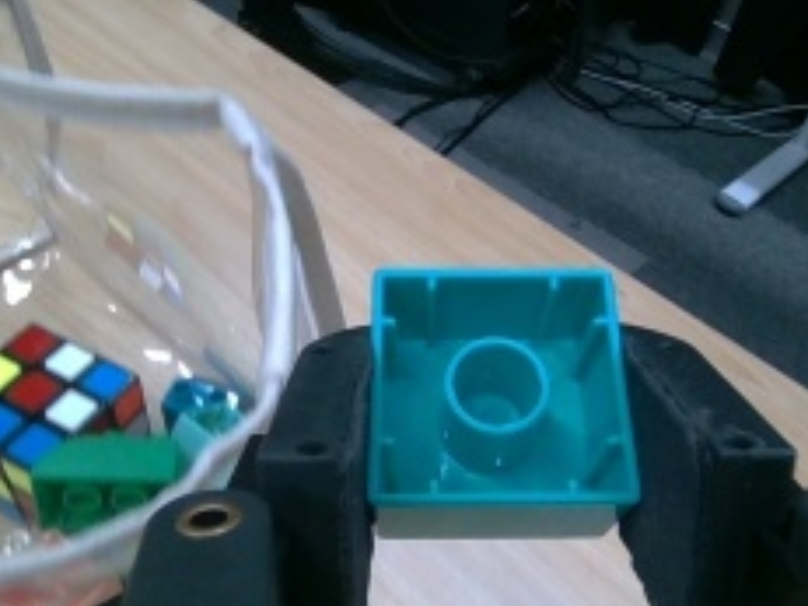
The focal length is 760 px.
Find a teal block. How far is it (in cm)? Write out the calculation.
Location: (508, 453)
Endpoints: (503, 271), (503, 534)
Apparent span = 534 − 271 = 263 px
Real span ≈ 3.5 cm
Depth = focal length × real span ÷ apparent span = 760 × 3.5 ÷ 263 = 10.1 cm
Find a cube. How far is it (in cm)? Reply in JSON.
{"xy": [40, 394], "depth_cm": 29.1}
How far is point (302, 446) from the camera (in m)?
0.074
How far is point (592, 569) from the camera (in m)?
0.336
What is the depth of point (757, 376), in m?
0.428
